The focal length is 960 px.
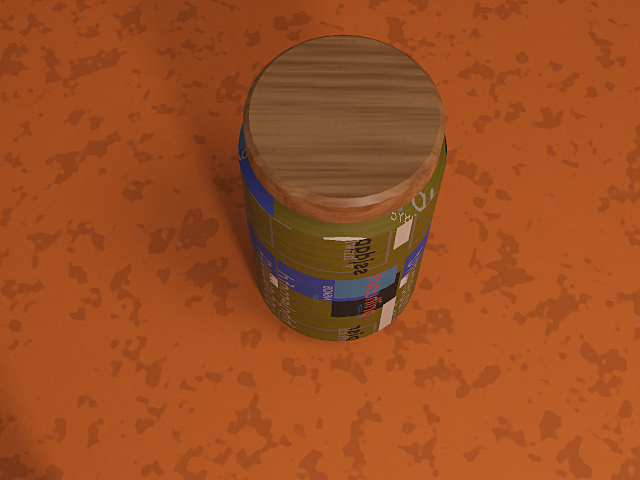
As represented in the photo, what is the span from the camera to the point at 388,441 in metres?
0.383

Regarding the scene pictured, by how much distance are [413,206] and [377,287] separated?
1.97 inches

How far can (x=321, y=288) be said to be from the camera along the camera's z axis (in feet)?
1.129

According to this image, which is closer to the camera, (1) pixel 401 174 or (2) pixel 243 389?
(1) pixel 401 174

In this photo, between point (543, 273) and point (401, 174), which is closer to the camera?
point (401, 174)

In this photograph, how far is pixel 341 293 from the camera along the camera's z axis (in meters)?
0.347

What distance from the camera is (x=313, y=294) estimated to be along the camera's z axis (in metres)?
0.351

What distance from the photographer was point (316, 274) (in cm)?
33.4

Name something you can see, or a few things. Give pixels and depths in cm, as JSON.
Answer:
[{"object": "jar", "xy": [340, 182], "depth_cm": 29.2}]

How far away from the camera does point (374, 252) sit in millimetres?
318

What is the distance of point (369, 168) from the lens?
0.965 ft

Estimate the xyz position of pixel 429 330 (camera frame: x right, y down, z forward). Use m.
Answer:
(0.046, 0.038, 0.403)

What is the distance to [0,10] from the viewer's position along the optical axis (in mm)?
473

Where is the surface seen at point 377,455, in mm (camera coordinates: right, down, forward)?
(23, 86, 381)

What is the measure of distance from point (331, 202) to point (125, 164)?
17.4cm

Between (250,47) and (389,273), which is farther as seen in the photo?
(250,47)

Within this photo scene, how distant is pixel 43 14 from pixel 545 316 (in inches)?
11.04

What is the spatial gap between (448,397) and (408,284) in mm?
53
